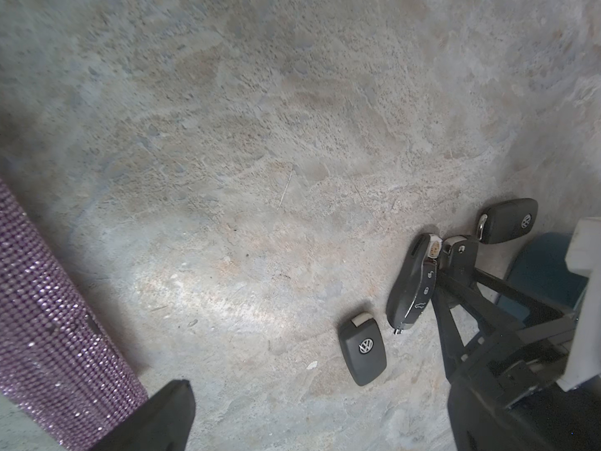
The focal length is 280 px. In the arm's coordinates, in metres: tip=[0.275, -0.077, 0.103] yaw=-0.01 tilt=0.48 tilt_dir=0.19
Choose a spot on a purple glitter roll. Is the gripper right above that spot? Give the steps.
Purple glitter roll: pixel (12, 281)
Where the gripper would land: (255, 268)
Gap right in the image ≈ -0.090 m
Gap up in the image ≈ 0.031 m (measured in the arm's xy plane; from this camera angle, the point appears below the landing spot)
Image right, in the arm's axes = (cos(yaw), sin(yaw)) = (cos(-0.01), sin(-0.01)) = (1.000, -0.010)
Image up, in the arm's axes = (-sin(yaw), cos(yaw)) = (0.010, 1.000)
Move = gap right × image right + gap up × image up = -0.090 × (1.000, -0.010) + 0.031 × (0.010, 1.000) = (-0.090, 0.032) m
New position = tip + move = (0.275, -0.077) + (-0.090, 0.032) = (0.185, -0.045) m
Length of the move = √((-0.090)² + 0.032²) = 0.096 m
Lined up (within 0.02 m)? 0.096 ≥ 0.02, so no
